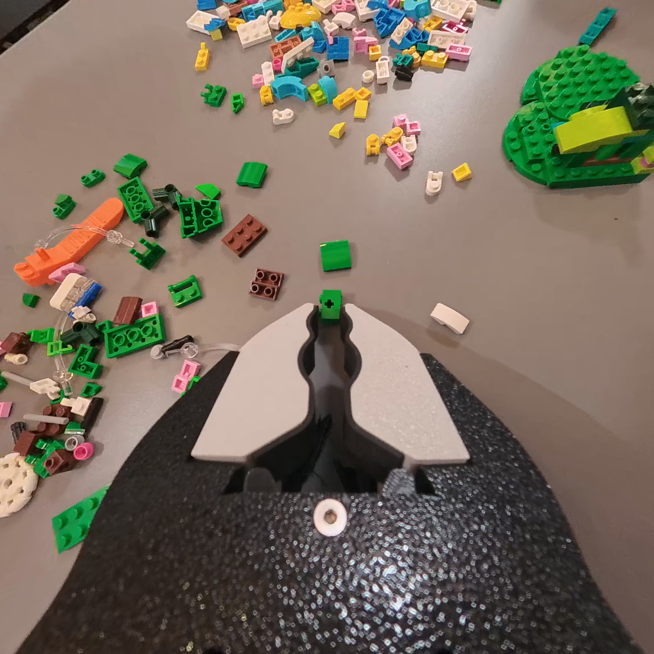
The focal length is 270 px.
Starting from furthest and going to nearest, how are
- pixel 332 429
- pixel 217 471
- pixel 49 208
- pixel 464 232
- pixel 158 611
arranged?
pixel 49 208, pixel 464 232, pixel 332 429, pixel 217 471, pixel 158 611

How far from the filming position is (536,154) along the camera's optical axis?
152mm

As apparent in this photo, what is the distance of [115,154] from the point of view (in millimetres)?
199

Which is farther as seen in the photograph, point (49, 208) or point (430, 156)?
point (49, 208)

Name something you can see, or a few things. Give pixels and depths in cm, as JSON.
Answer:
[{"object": "smooth green tile", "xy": [335, 255], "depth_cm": 15.2}, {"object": "grey table", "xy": [495, 318], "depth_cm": 13.8}, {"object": "small green brick", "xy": [330, 304], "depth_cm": 14.7}]

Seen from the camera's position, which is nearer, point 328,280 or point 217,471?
point 217,471

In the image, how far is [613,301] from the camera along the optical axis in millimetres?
134

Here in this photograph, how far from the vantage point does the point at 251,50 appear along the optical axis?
0.214 m

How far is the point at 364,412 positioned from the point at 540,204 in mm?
162

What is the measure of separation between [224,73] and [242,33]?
3.4 cm

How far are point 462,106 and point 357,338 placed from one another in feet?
0.593

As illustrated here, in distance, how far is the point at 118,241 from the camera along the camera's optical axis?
0.566 feet

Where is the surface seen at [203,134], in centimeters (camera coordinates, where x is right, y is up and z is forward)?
(-8.8, 13.7, 19.5)

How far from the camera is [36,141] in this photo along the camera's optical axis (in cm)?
21.1

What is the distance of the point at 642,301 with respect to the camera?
0.433 feet

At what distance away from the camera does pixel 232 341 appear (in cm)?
15.0

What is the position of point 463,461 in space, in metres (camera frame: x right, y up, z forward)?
(0.031, -0.031, 0.063)

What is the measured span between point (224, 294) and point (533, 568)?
6.21 inches
